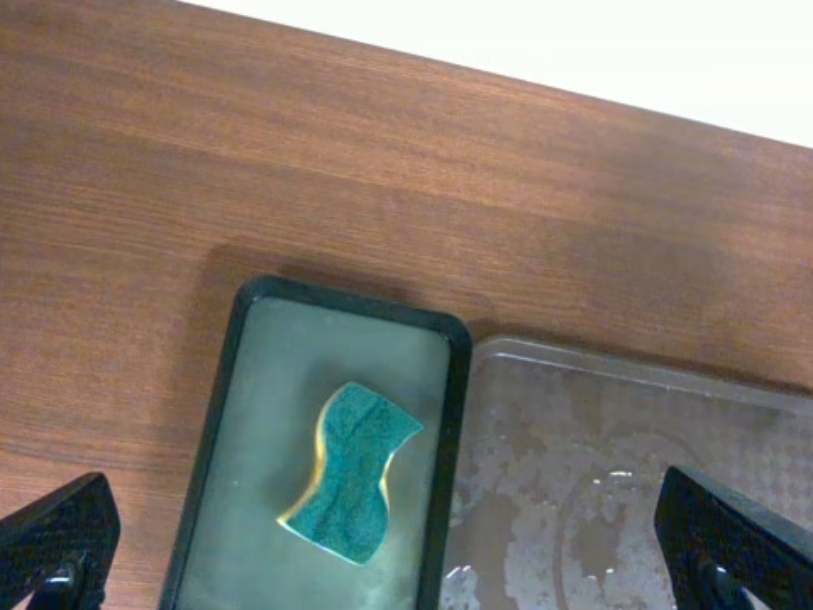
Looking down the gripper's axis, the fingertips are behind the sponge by 213 mm.
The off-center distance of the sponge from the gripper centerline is 36 mm left.
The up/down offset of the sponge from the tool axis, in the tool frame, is 233 mm down.
